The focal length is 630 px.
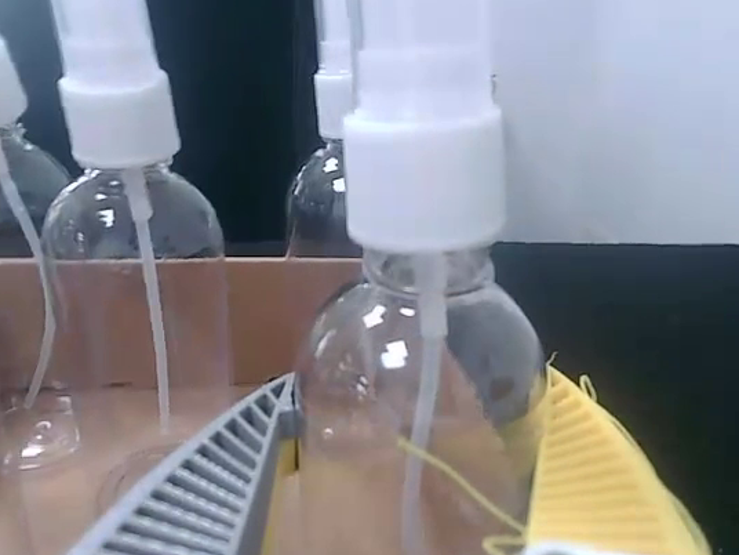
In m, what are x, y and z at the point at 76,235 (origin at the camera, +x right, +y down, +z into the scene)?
(-0.066, -0.010, 0.144)

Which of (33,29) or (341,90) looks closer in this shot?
(341,90)

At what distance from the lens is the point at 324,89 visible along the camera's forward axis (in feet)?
0.534

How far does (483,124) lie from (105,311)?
108 mm

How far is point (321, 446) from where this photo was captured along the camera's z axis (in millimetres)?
99

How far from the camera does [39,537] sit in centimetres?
18.0

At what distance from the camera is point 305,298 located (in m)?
0.194

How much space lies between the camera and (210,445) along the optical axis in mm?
99

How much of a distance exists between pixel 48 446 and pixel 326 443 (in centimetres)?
14.6

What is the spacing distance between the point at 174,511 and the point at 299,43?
43.1cm

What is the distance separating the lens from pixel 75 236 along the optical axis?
5.67 inches

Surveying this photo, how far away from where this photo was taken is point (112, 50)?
0.404ft

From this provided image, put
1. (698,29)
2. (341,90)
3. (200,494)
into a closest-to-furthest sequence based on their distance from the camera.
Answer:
(200,494), (341,90), (698,29)

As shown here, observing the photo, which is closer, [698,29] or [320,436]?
[320,436]

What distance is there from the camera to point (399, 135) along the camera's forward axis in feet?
0.287

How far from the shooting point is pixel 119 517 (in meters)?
0.083

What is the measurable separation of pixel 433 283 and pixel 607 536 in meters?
0.041

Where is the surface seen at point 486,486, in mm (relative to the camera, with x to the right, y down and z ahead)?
(18, 33, 99)

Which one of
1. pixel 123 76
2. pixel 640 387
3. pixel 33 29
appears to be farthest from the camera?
pixel 33 29

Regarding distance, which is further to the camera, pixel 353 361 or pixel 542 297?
pixel 542 297

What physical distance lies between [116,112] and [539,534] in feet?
0.358

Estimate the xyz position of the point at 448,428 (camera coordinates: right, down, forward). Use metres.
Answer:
(0.012, 0.023, 0.098)
